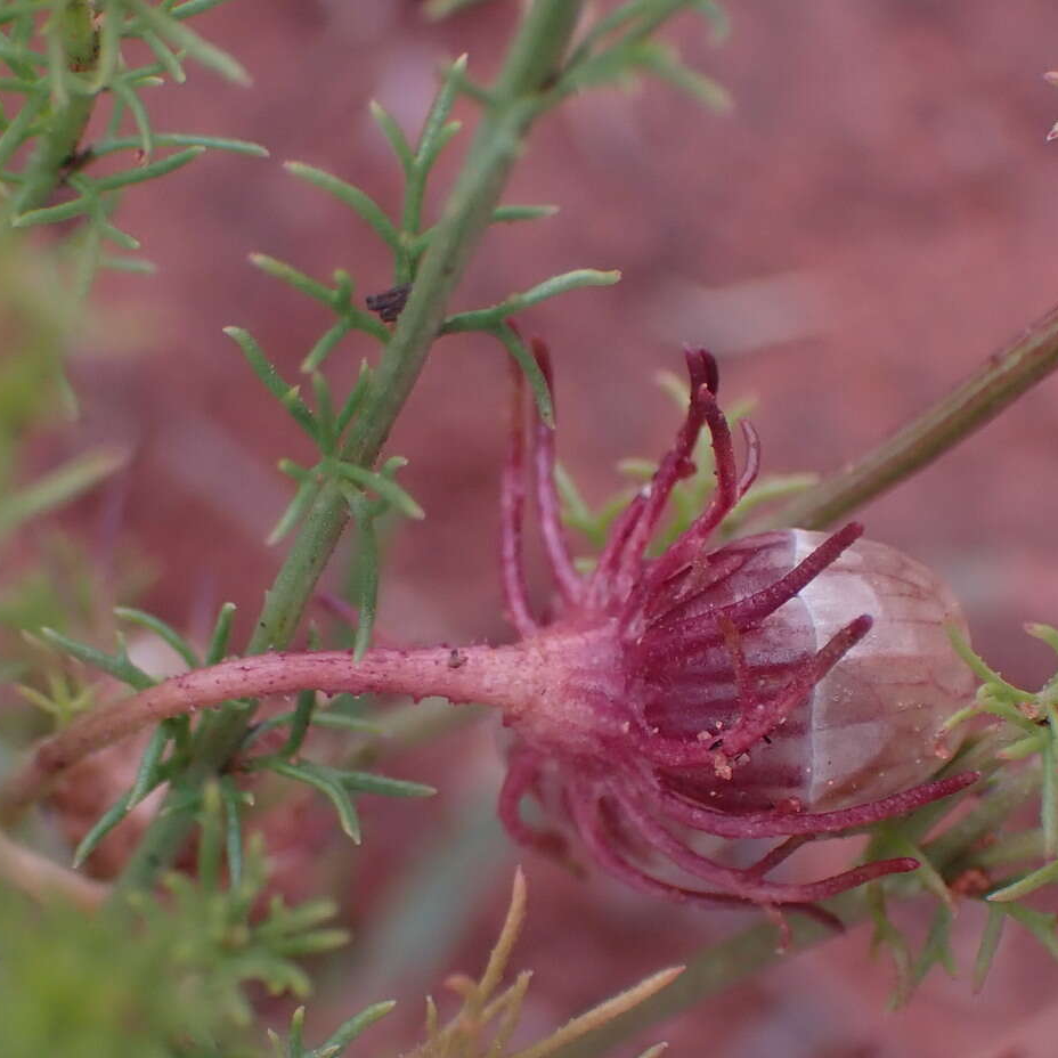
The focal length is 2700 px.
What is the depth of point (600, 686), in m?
0.068
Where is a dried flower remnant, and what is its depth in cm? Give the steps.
Location: (662, 684)
Opposite edges: (39, 747), (970, 684)
Span in the image = √((970 − 39)² + (747 − 684)²) = 933 px
True span ≈ 2.3 cm
Distance from the camera = focal length × true span ÷ span in the image = 2700 × 2.3 ÷ 933 = 6.7 cm
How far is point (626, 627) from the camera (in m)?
0.068
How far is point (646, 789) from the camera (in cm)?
6.8
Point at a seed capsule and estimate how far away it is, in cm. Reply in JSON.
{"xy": [847, 700], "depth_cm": 6.7}
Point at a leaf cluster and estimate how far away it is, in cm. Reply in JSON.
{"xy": [1046, 770], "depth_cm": 6.4}
